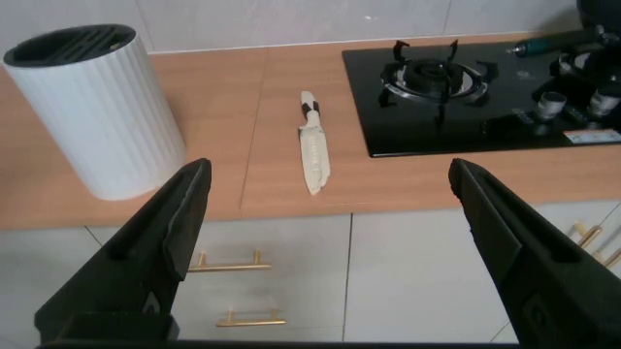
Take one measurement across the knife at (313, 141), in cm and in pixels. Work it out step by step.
Real span: about 3.9 cm
Opposite edges: (301, 144), (325, 140)
Span in pixels = sqrt((325 - 301)^2 + (144 - 140)^2) = 24 px
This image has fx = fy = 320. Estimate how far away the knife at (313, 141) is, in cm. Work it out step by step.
Depth = focal length * real span / span in pixels = 320 * 3.9 / 24 = 52.0 cm
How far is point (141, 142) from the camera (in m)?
0.41
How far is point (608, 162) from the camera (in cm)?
47.4
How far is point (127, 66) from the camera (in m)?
0.37
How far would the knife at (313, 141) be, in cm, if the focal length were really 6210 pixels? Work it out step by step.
Depth = focal length * real span / span in pixels = 6210 * 3.9 / 24 = 1009.1 cm
